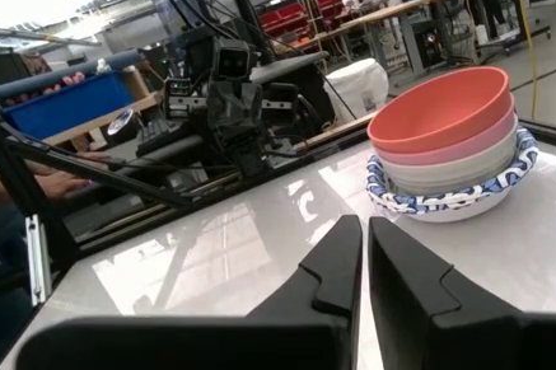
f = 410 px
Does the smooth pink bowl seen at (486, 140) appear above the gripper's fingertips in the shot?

yes

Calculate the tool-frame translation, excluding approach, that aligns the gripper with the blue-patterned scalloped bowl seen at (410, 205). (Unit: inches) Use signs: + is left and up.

(-3.1, -5.2)

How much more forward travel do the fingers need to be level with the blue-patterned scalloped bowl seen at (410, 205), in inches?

11.0

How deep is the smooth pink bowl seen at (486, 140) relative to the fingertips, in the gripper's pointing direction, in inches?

10.8

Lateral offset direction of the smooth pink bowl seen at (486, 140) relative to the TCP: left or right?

right

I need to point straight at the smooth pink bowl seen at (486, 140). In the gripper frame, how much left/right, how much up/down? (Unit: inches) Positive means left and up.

(-5.6, -2.4)

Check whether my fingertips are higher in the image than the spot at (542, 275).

yes

